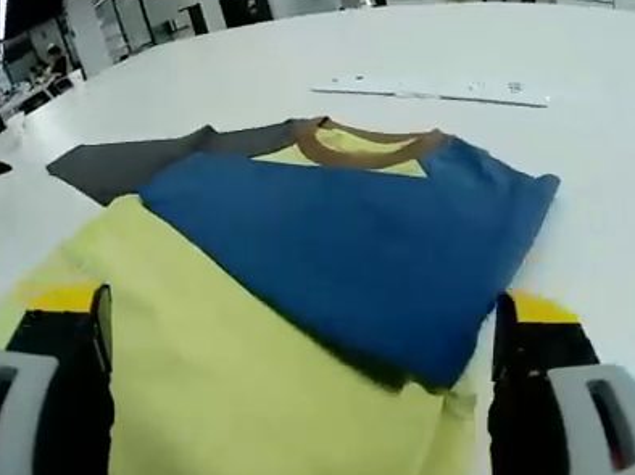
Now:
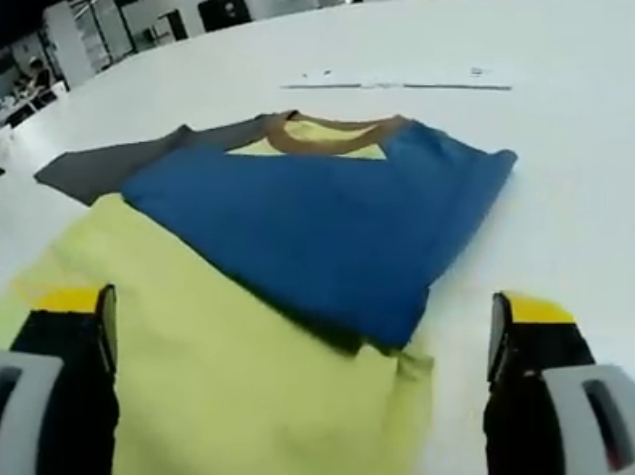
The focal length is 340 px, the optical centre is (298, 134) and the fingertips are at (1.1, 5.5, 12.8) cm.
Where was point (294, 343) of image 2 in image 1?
[328, 373]
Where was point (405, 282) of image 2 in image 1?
[450, 314]
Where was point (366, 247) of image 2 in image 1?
[407, 273]
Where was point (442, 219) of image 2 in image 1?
[486, 246]
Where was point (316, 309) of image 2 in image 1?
[355, 340]
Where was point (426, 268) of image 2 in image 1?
[472, 300]
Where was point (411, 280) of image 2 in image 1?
[457, 313]
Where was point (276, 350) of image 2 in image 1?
[307, 379]
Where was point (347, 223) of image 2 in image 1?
[386, 245]
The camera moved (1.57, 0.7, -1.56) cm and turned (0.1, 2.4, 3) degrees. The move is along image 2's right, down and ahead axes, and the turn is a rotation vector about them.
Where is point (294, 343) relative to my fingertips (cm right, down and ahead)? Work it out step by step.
Match in image 1: (328, 373)
Lens distortion: too large to triangulate
Depth ≈ 13.8 cm
Right of the camera ≈ -0.2 cm
Down from the camera ≈ 9.8 cm
From the fingertips = (right, down, depth) - fingertips = (-0.2, 9.8, 13.8) - (1.1, 5.5, 12.8) = (-1.3, 4.3, 1.0) cm
Is that point where the fingertips would close? no
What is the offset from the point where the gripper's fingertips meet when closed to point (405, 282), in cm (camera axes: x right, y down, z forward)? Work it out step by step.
Match in image 1: (450, 314)
Lens distortion: too large to triangulate
Depth ≈ 14.2 cm
Right of the camera ≈ 4.9 cm
Down from the camera ≈ 6.9 cm
From the fingertips = (right, down, depth) - fingertips = (4.9, 6.9, 14.2) - (1.1, 5.5, 12.8) = (3.8, 1.4, 1.4) cm
Is that point where the fingertips would close? maybe
